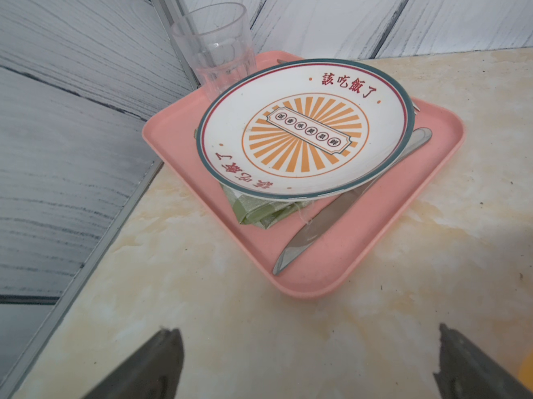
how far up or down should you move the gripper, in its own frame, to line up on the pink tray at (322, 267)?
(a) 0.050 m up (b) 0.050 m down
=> (b) 0.050 m down
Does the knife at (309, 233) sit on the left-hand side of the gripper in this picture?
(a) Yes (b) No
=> (b) No
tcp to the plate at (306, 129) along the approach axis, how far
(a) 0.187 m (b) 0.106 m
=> (a) 0.187 m
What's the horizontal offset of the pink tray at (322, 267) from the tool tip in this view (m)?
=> 0.019 m to the right
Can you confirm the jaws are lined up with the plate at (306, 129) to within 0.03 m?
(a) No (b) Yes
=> (b) Yes
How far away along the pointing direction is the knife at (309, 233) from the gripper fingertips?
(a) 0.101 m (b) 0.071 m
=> (a) 0.101 m
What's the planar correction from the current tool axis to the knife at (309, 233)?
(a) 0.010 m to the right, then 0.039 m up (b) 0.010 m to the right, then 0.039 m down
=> (b) 0.010 m to the right, then 0.039 m down
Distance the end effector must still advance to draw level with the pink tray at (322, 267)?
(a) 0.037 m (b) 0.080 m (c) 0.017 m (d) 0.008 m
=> (b) 0.080 m
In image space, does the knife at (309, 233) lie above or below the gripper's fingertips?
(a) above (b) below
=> (a) above
